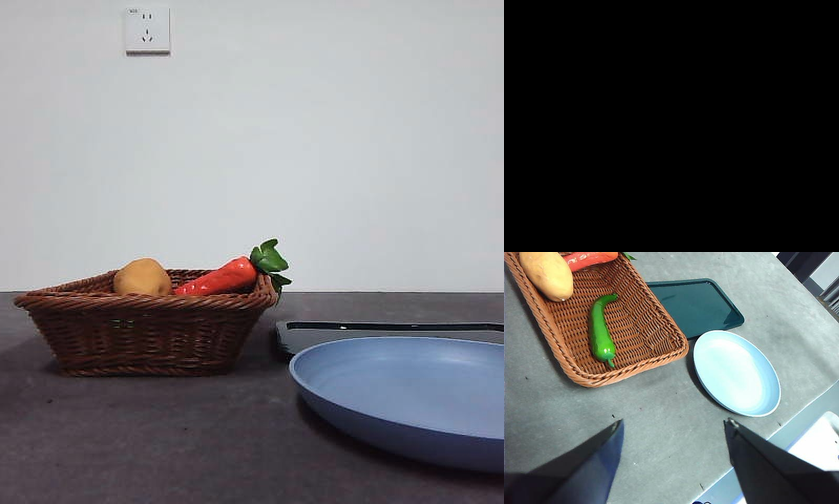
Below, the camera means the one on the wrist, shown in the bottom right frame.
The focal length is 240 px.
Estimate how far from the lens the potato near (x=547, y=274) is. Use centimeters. I'd say 33.6 centimeters.
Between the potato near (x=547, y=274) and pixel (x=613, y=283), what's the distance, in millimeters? Roughly 133 millimeters.
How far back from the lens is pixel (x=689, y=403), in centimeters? The depth is 40.2 centimeters.
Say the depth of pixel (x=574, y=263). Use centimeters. About 40.0 centimeters.
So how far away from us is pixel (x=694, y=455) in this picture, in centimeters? About 35.5 centimeters from the camera.
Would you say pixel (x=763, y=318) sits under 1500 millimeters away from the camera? yes
